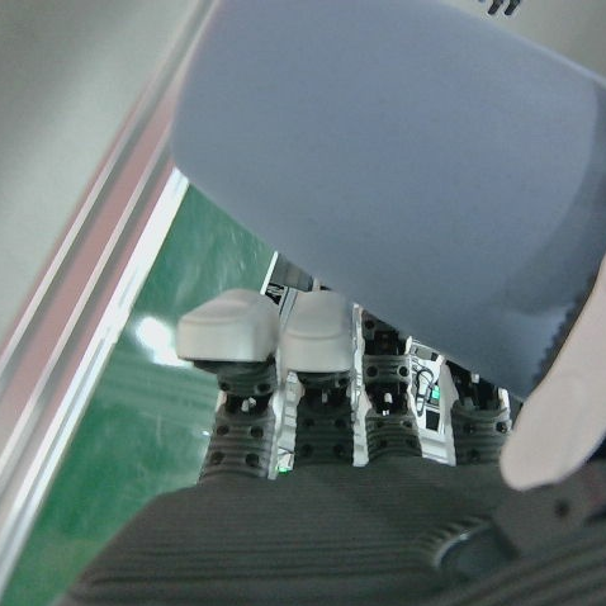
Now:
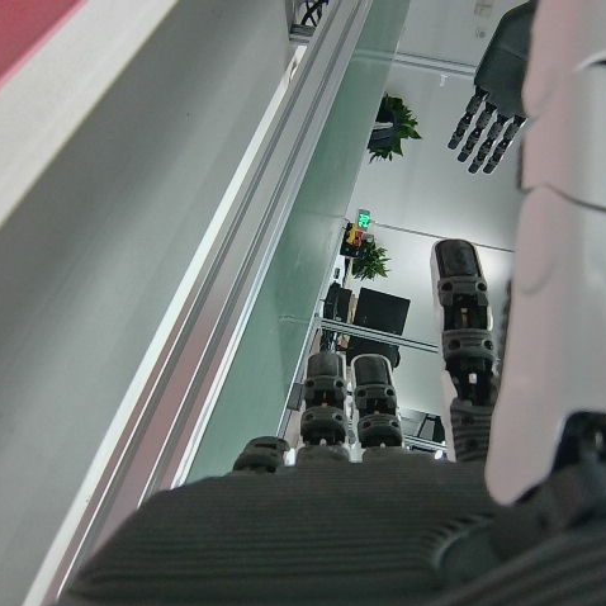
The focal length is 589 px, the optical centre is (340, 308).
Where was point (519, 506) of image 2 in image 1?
on the gripper
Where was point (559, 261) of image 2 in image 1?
moved
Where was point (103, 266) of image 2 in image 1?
[95, 81]
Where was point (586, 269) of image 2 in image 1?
moved
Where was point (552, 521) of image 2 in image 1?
on the gripper
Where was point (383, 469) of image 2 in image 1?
on the gripper
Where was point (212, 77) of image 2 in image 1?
out of view
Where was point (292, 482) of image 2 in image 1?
on the gripper
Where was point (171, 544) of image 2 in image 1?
on the gripper
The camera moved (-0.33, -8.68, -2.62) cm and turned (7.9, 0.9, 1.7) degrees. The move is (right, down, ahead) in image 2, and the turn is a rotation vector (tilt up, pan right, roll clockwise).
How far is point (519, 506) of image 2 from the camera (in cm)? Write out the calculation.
Same point in image 1: it moves with the camera, so can't triangulate
Depth: about 7.5 cm
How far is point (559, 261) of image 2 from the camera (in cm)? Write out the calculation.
Same point in image 1: it moved, so can't triangulate
Depth: about 8.0 cm
